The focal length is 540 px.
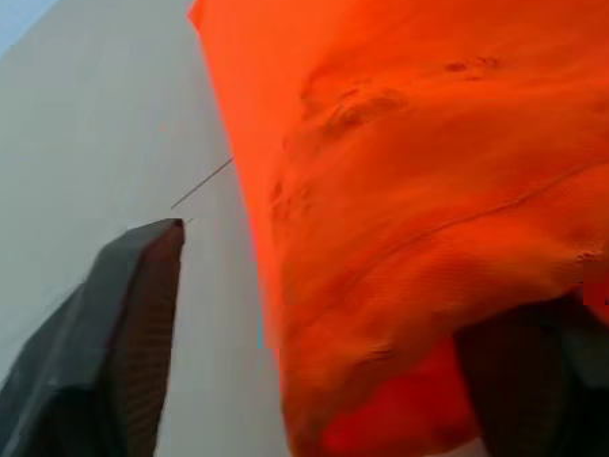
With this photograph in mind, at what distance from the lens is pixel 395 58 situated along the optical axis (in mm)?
92

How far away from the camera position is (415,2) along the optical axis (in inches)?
3.88

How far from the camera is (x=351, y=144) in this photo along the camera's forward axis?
0.08 m

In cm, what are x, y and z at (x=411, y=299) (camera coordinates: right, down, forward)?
(1.2, 0.8, 6.5)

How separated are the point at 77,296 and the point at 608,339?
0.217ft

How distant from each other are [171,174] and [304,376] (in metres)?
0.15

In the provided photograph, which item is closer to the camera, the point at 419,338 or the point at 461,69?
the point at 419,338

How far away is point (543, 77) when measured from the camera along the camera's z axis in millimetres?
80

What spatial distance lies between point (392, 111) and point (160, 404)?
55 mm

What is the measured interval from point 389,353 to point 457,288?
11 millimetres

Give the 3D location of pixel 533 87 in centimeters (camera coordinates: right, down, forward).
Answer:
(3.3, -2.1, 7.9)

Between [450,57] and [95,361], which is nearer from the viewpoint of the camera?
[95,361]

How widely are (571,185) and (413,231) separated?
0.063 ft

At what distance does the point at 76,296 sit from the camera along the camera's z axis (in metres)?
0.07

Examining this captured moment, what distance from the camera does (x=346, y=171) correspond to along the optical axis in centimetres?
7.6

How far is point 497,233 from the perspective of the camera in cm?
6.6

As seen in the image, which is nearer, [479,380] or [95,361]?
[95,361]

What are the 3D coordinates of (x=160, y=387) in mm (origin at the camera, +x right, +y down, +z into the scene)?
(-22, 24, 80)

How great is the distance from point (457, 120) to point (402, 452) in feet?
0.16

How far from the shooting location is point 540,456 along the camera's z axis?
0.07m

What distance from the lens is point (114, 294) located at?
0.227 ft
